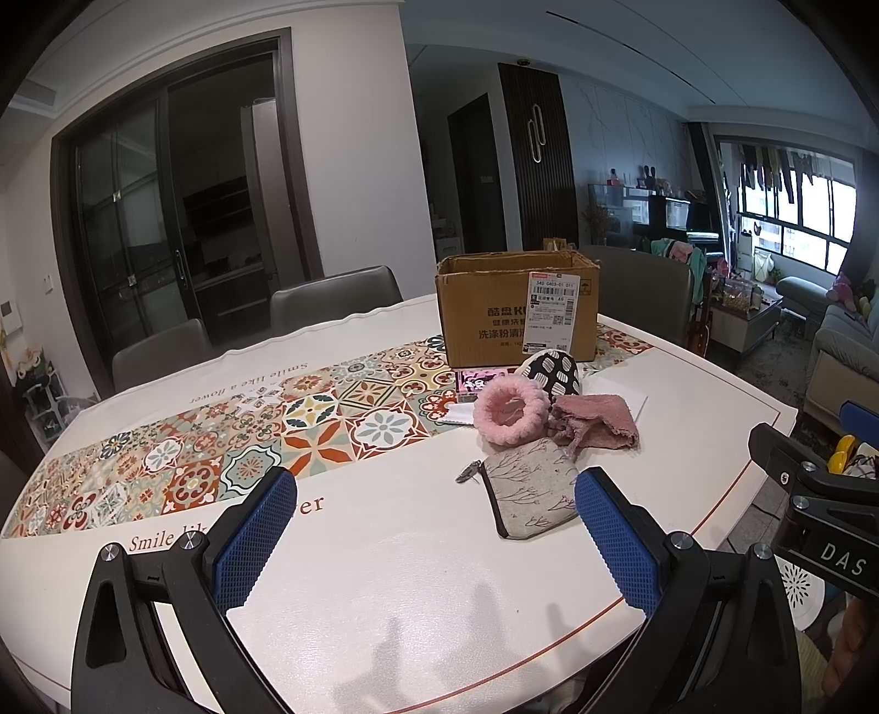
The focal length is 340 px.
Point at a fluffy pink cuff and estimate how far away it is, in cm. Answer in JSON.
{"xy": [511, 410], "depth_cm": 34.3}
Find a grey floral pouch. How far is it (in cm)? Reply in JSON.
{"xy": [529, 479], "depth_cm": 28.6}
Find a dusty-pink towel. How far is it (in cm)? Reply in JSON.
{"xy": [581, 420], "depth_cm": 31.4}
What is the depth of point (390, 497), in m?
0.310
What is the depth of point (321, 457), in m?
0.373
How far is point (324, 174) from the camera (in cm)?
134.8
